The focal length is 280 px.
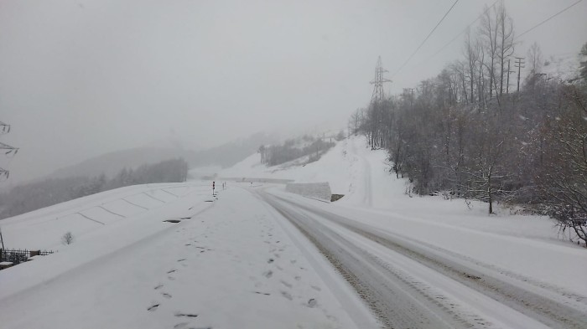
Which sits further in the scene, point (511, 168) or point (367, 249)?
point (511, 168)

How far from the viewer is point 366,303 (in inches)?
151

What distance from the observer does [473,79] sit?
45.9m

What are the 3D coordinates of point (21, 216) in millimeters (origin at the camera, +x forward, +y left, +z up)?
(32781, 31473, -6013)

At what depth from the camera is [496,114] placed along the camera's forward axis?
3319cm

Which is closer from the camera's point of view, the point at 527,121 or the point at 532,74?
the point at 527,121

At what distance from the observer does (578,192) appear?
10.2 metres

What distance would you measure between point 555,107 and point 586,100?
40.8 feet

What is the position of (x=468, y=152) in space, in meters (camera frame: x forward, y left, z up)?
(22.06, -13.61, 0.91)

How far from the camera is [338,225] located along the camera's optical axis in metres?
11.0

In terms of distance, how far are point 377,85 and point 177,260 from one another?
5396 cm

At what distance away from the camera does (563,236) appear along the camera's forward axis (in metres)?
10.3

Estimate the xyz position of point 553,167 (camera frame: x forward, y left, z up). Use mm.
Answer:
(11617, -10638, -137)

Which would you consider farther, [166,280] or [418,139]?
[418,139]

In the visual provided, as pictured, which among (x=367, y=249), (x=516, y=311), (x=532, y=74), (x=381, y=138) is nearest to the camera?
(x=516, y=311)

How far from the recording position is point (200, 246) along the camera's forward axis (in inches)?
266

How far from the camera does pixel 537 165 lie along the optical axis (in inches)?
620

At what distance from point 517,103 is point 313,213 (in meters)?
34.2

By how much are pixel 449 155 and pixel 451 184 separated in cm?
257

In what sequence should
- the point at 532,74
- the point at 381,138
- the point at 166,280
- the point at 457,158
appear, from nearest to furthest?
the point at 166,280 → the point at 457,158 → the point at 532,74 → the point at 381,138

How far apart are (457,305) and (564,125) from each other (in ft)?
38.6

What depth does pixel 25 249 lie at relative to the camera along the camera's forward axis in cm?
2448

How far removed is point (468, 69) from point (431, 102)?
8.67 m
